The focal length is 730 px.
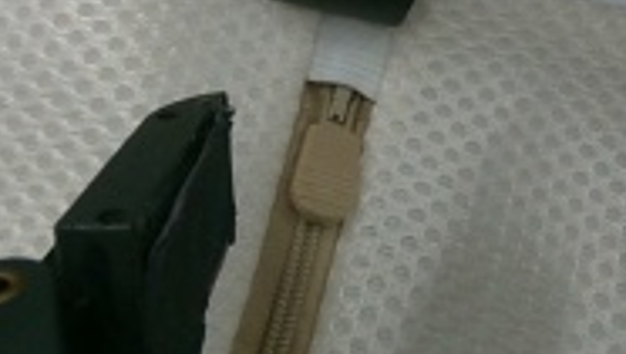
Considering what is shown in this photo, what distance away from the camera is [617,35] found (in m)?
0.133

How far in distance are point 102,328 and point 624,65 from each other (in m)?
0.106

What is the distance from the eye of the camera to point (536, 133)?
13.1 cm

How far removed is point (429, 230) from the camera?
0.433ft

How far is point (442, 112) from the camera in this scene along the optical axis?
0.137 meters

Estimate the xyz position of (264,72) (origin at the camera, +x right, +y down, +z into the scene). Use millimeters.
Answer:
(-8, -19, 132)

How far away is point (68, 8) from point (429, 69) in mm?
71

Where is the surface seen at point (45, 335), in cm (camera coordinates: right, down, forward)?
(-2.1, 1.2, 6.3)

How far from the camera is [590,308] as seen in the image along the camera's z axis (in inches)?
5.16

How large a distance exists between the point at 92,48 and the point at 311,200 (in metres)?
0.052

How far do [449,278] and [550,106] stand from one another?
3.6 centimetres

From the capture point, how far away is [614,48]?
0.133 meters

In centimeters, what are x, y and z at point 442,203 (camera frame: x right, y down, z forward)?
(2.4, 0.5, 13.3)

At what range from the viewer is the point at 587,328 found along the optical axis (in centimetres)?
13.1

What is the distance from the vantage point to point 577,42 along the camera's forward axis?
13.4cm

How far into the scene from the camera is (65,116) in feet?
0.446

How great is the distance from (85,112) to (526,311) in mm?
87

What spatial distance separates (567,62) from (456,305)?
0.162ft
